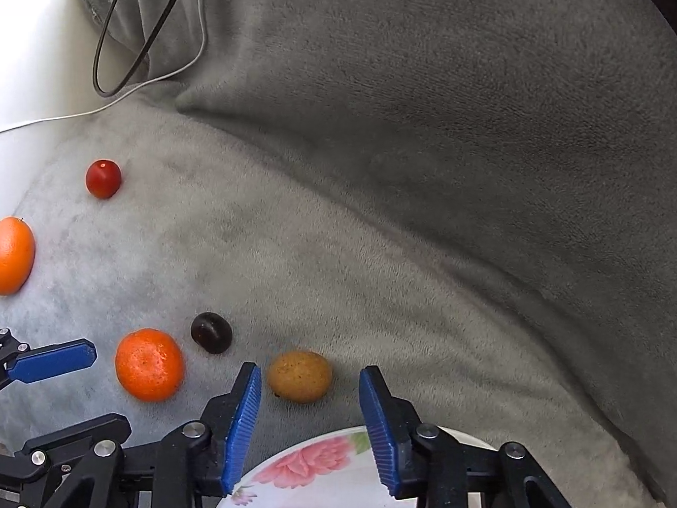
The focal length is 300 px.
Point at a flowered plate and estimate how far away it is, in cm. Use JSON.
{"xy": [325, 479], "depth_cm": 12.8}
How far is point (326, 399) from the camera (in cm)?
15.2
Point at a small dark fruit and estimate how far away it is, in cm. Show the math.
Pixel: (210, 330)
Endpoints: (194, 318), (229, 346)
Size in the image = √((229 − 194)² + (346 − 318)²) = 45 px
Real size ≈ 2.4 cm
Depth = focal length × real size ÷ size in the image = 300 × 2.4 ÷ 45 = 16.0 cm
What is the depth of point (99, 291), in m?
0.183
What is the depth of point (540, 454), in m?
0.126
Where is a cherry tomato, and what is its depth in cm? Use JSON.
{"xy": [103, 174], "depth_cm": 18.3}
